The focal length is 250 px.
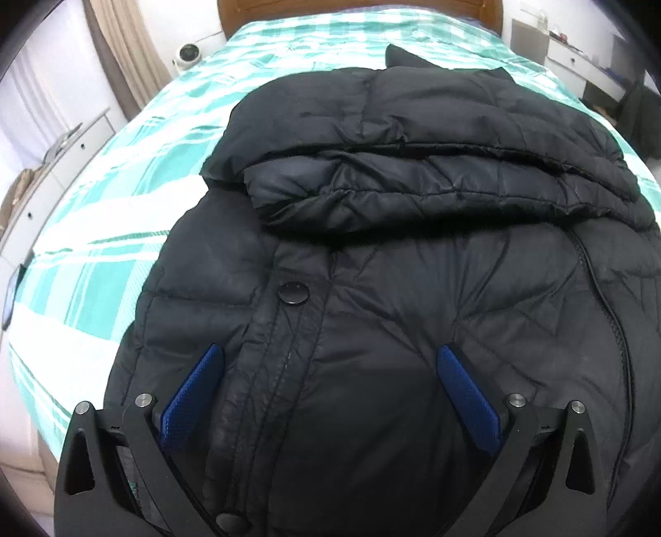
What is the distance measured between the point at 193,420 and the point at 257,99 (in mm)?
191

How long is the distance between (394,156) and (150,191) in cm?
25.3

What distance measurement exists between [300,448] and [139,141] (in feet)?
1.752

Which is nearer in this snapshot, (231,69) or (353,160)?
(353,160)

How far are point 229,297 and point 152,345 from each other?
49 millimetres

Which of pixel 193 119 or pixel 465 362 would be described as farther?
pixel 193 119

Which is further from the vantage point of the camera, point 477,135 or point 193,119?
point 193,119

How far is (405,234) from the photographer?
12.4cm

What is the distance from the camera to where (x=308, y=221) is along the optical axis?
121 mm

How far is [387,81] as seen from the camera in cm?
13.9

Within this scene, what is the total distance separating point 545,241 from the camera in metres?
0.107

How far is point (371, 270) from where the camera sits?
119 millimetres

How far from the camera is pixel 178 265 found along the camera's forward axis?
0.119 metres

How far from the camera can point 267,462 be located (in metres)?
0.073

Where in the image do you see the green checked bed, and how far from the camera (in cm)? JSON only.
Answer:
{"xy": [123, 174], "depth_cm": 27.1}

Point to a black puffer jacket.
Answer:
(372,289)

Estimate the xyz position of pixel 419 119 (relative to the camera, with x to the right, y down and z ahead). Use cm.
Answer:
(4.9, -8.2, 11.3)

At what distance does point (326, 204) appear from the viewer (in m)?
0.116

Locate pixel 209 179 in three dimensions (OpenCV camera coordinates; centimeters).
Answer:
(-8.0, -6.3, 15.2)
